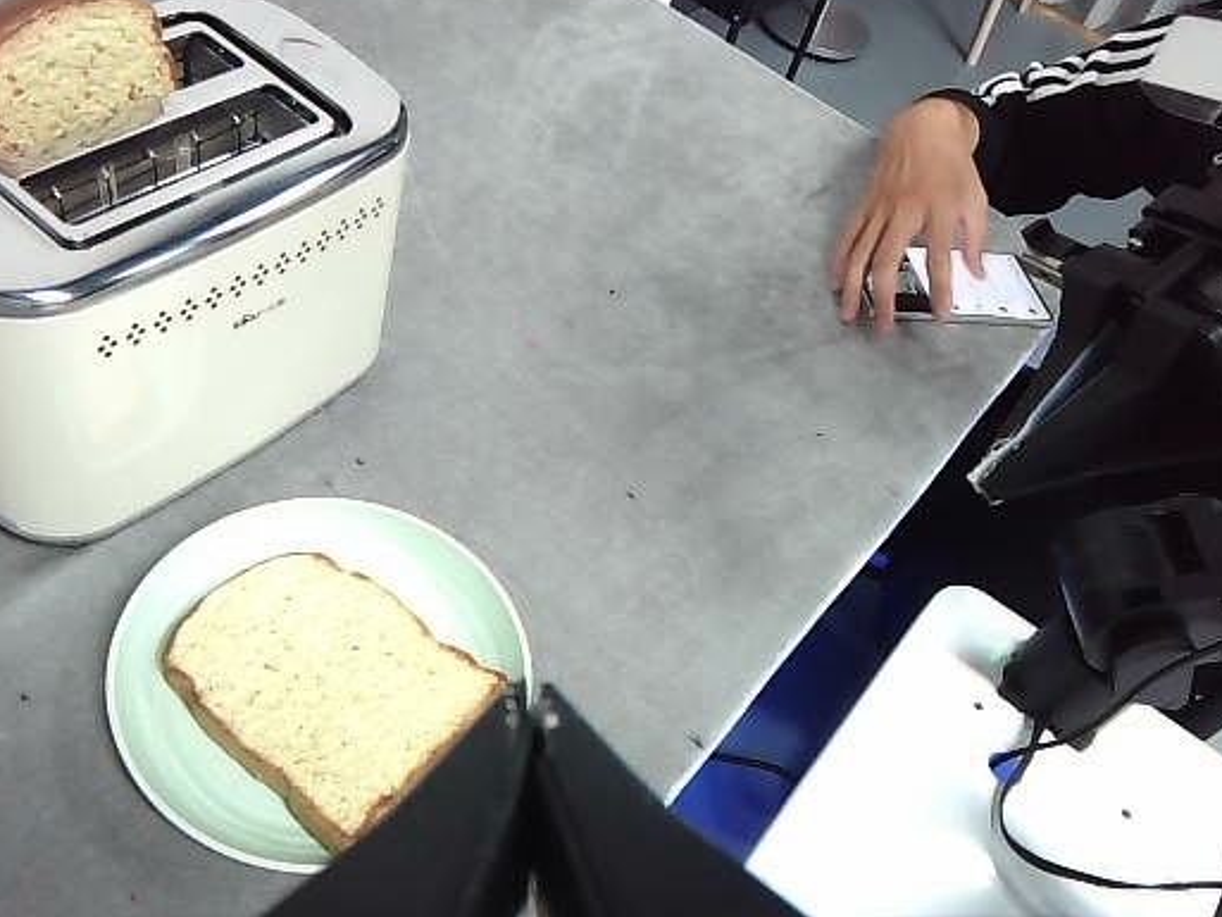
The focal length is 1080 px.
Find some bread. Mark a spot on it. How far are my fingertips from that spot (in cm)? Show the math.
Where the fingertips would meet: pixel (528, 719), depth ~ 13.3 cm
Bread: pixel (303, 665), depth ~ 53.2 cm
Ahead = object depth - fingertip depth = 53.2 - 13.3 = 39.9 cm
Right of the fingertips ~ -11.1 cm
Down from the fingertips ~ 5.4 cm
Distance = sqrt(ahead**2 + right**2 + down**2) = sqrt(39.9**2 + (-11.1)**2 + 5.4**2) = 41.8 cm
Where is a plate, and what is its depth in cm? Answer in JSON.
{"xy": [186, 775], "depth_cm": 49.1}
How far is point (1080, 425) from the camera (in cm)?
37.9
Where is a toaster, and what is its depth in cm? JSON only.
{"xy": [101, 322], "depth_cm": 43.9}
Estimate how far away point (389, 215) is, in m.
0.554
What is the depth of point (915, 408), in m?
0.762
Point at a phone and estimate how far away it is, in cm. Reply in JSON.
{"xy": [1001, 298], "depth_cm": 85.7}
